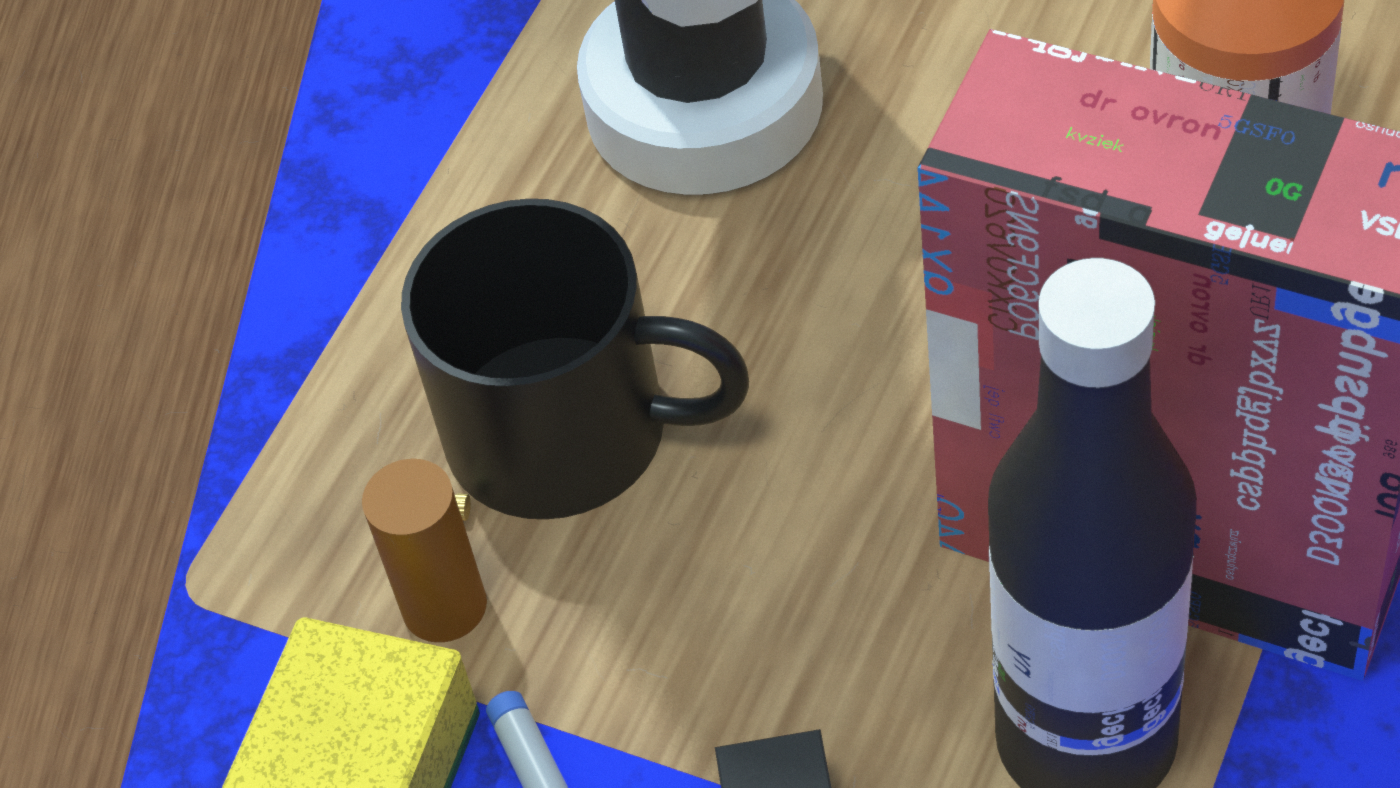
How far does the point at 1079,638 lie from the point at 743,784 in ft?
0.432

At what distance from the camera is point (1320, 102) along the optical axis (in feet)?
3.186

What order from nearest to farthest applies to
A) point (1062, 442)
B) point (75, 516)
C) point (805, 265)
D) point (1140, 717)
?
point (1062, 442) → point (1140, 717) → point (805, 265) → point (75, 516)

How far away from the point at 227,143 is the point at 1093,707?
5.320 ft

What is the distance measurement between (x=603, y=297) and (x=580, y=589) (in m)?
0.108

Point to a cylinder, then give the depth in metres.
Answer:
[425, 549], 0.894 metres

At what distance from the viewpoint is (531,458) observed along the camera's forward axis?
3.069 ft

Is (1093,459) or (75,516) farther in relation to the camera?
(75,516)

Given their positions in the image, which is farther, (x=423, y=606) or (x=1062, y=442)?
(x=423, y=606)

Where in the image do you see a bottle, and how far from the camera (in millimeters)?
(1091, 550), 758 millimeters

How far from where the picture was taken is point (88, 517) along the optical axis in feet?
6.896

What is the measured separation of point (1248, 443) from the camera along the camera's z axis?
0.816 meters

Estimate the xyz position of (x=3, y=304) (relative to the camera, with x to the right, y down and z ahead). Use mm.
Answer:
(-578, -74, 2240)

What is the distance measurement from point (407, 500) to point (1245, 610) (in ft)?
0.915

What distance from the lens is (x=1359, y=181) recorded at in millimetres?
759

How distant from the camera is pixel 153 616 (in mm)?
2041

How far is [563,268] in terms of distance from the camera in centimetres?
97.4

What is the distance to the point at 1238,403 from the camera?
80.3 cm

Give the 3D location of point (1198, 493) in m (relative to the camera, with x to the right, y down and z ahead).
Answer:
(0.157, 0.031, 0.849)
